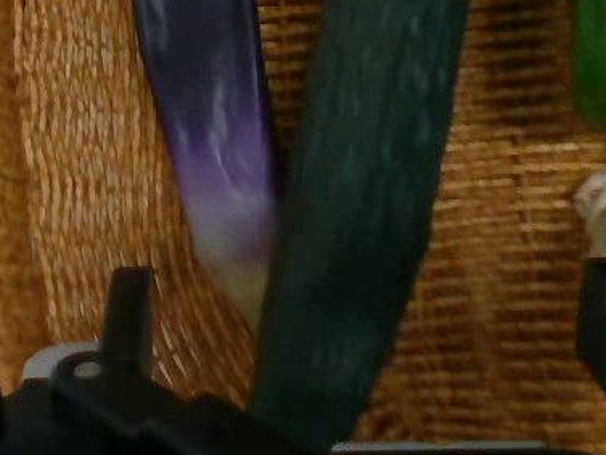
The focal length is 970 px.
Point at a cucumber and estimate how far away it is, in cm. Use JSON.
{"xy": [354, 232], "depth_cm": 21.7}
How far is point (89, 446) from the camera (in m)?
0.132
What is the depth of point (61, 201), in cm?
26.4
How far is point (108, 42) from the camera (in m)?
0.284
